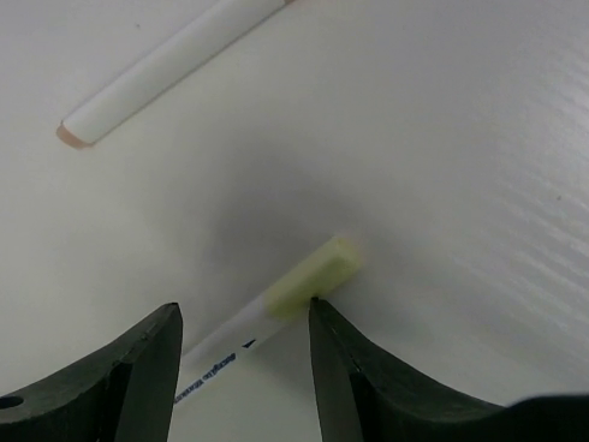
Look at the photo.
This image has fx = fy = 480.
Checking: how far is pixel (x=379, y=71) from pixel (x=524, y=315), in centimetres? Somewhere around 7.9 cm.
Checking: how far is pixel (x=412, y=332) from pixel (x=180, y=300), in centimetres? Somewhere around 8.0 cm.
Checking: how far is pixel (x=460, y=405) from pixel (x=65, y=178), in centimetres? Somewhere around 16.4 cm.
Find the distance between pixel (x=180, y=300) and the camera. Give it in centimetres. Roughly 16.7 cm.
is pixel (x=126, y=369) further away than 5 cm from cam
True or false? true
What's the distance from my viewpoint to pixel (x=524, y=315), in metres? About 0.132 m.
